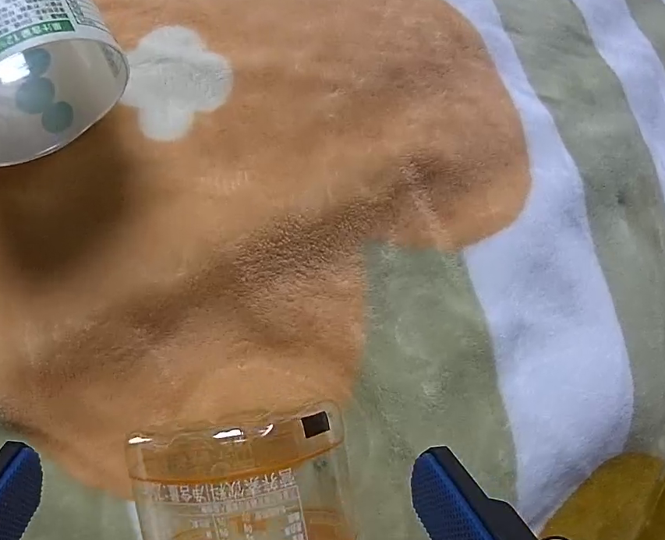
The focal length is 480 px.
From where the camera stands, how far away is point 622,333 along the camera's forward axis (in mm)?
186

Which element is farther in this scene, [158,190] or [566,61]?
[566,61]

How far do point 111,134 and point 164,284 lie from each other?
0.194 feet

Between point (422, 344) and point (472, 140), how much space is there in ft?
0.275

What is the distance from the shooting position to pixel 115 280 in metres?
0.144

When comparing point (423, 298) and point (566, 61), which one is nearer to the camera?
point (423, 298)

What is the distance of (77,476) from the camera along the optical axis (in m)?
0.131

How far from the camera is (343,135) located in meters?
0.171

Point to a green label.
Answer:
(11, 28)

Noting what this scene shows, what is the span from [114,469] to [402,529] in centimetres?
10.1

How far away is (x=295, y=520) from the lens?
0.096 m

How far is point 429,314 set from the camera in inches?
6.64

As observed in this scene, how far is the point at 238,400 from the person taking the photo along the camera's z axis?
0.151 meters

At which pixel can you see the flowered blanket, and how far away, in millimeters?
[385, 231], 171 millimeters

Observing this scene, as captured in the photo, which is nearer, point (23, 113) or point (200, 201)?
point (23, 113)

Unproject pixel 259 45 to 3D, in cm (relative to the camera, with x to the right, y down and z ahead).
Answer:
(-2.4, -8.7, 16.9)

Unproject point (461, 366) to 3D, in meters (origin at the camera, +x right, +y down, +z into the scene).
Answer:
(0.047, 0.033, 0.166)

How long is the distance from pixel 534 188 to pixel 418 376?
0.094m

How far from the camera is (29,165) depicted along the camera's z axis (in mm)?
143
